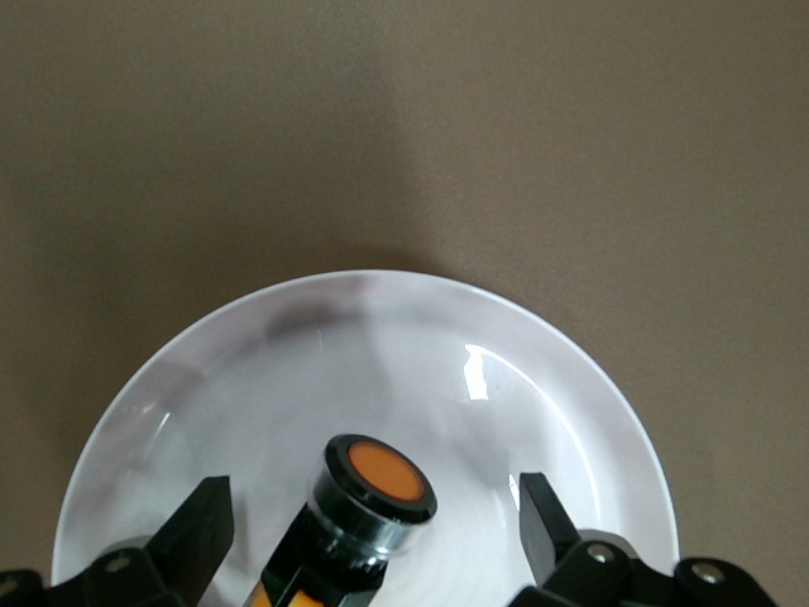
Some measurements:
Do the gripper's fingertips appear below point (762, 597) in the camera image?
no
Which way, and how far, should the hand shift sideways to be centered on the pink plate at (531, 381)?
50 mm to the right
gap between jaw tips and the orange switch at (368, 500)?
roughly 43 mm
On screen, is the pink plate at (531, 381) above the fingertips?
yes
